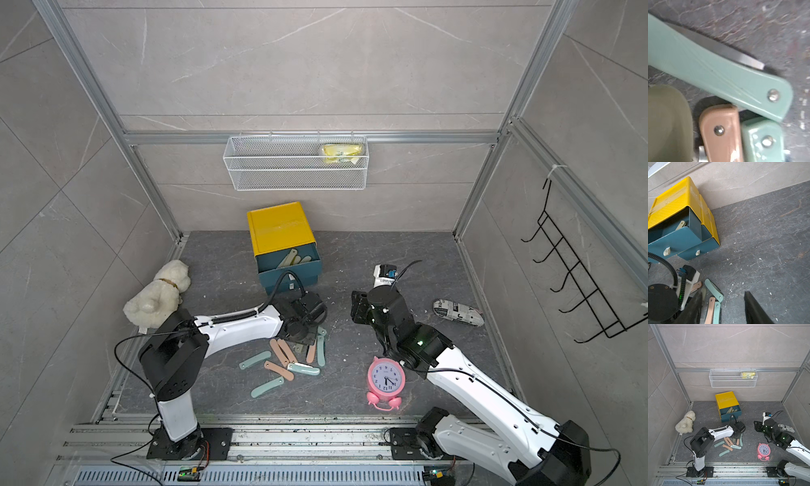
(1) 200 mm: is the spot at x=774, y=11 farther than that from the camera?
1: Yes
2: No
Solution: 2: No
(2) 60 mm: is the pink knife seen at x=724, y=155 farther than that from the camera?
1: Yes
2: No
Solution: 1: Yes
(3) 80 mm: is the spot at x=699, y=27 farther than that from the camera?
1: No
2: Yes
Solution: 2: Yes
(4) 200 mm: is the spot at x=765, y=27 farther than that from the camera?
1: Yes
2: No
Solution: 2: No
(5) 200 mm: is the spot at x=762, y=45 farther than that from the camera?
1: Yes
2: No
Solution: 2: No
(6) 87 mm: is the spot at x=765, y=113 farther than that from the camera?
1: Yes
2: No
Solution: 1: Yes
